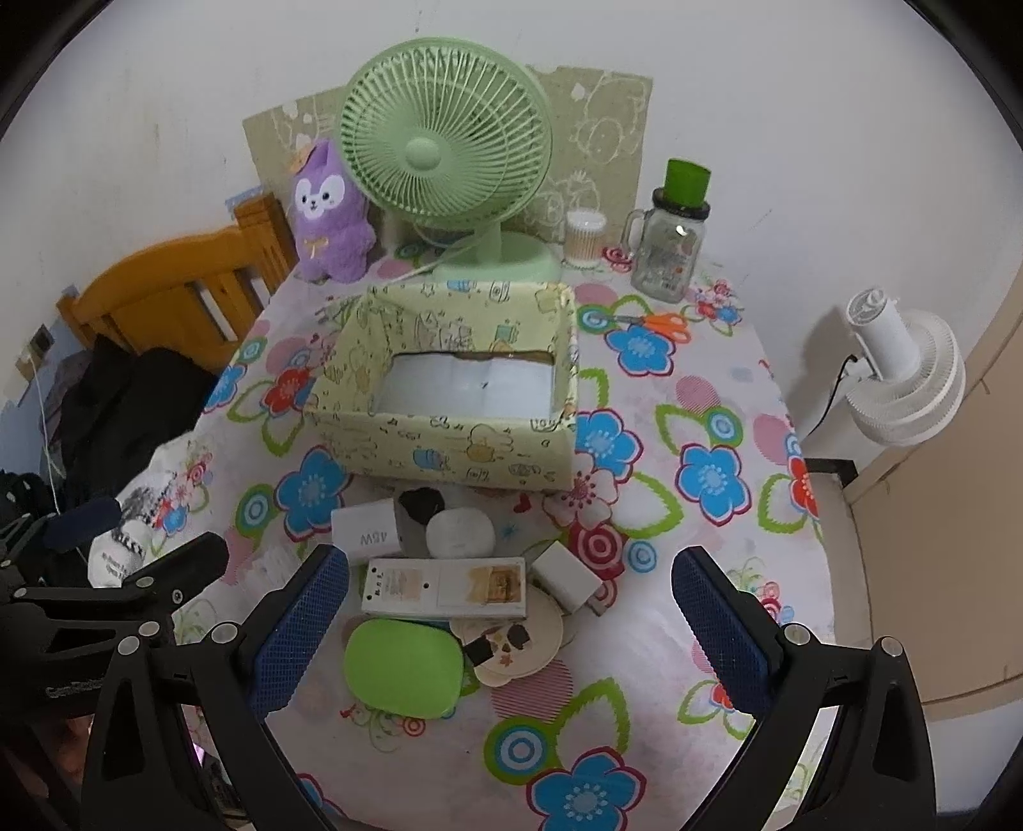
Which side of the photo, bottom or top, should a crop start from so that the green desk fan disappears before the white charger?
Top

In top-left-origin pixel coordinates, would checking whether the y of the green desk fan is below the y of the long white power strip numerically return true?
Yes

